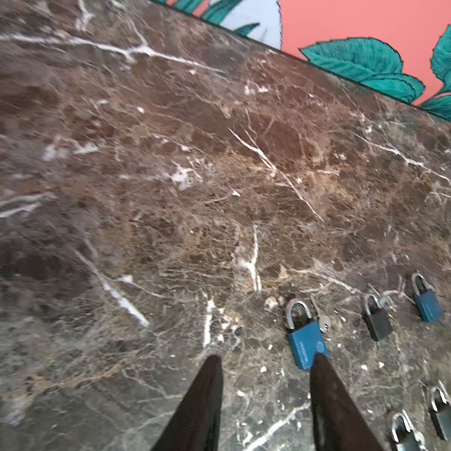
Question: In this image, is the small silver key near [322, 320] less than 20cm from the tips of the fingers?
Answer: no

Question: side-to-side offset of the blue padlock near [305, 341] from fingertips
In cm, please.
Answer: right by 4.7

Question: The blue padlock near [305, 341] — depth in cm? Number only.
Answer: 28.8

